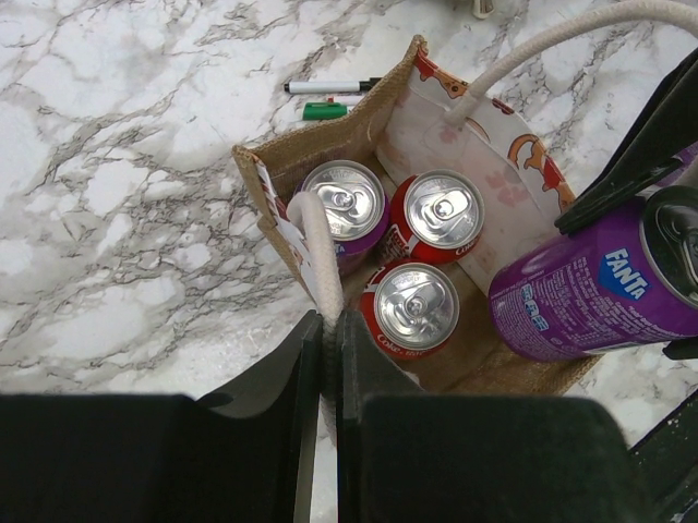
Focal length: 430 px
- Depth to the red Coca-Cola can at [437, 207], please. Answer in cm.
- 27.6 cm
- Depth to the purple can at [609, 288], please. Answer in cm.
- 17.1 cm
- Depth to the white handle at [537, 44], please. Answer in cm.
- 23.2 cm
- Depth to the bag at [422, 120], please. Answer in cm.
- 29.9 cm
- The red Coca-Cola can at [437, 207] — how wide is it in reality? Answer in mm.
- 61 mm
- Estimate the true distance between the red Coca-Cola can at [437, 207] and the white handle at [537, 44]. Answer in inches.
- 4.1 in
